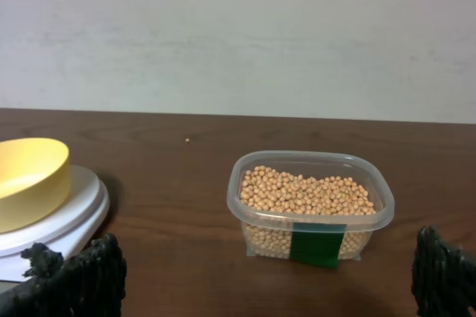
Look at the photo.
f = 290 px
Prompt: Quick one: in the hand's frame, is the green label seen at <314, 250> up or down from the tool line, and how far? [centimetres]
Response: Down by 12.4 cm

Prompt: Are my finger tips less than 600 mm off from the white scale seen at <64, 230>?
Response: Yes

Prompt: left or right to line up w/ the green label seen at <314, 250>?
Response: Right

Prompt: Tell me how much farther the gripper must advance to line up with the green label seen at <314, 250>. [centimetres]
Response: 14.7 cm

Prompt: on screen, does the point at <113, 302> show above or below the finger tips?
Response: Below

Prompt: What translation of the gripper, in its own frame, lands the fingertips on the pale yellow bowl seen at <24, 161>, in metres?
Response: Left by 0.270 m; down by 0.066 m; forward by 0.223 m

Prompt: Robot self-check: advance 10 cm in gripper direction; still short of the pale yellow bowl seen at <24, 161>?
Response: Yes

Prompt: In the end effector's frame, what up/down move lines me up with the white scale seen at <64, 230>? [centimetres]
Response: Down by 11.1 cm

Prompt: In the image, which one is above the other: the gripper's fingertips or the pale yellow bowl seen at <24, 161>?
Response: The pale yellow bowl seen at <24, 161>

